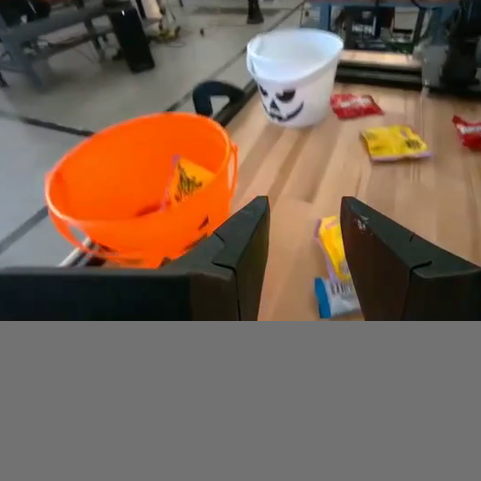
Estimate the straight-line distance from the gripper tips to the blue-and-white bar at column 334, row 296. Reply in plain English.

Estimated at 17.1 cm.

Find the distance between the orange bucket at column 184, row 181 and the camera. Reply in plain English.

That's 31.0 cm.

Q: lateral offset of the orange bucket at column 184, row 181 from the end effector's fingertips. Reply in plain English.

It's 11.3 cm left.

